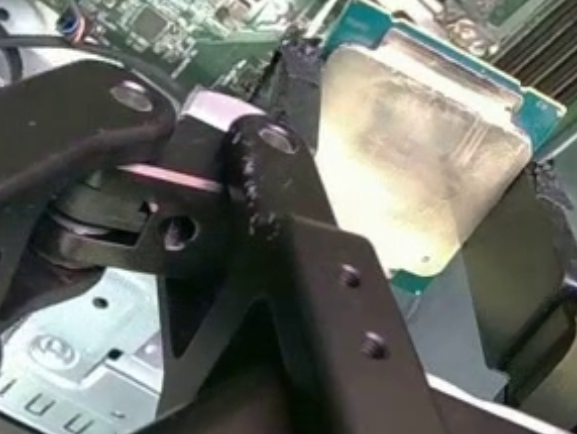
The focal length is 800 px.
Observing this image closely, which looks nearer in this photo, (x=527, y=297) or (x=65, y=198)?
(x=65, y=198)

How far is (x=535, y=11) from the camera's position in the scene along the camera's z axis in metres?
0.311

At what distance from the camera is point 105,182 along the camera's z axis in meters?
0.101

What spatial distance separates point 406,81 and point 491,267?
37mm

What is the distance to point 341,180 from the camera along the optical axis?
149mm

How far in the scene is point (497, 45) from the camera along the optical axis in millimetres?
318

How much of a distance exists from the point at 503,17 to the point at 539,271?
209mm

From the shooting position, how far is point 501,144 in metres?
0.142

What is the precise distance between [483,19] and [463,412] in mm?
255

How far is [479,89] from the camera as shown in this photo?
5.48 inches

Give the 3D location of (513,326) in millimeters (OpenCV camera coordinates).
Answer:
(37, 18, 129)

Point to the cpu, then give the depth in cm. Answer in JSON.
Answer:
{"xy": [420, 148], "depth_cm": 14.4}

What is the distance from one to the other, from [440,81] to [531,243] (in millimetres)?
32

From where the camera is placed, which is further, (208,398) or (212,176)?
(212,176)

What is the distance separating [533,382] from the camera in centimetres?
11.6

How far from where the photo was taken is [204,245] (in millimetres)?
109

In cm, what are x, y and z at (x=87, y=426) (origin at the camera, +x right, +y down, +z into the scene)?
(-8.7, 9.2, 36.1)

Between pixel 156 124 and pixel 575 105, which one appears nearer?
pixel 156 124
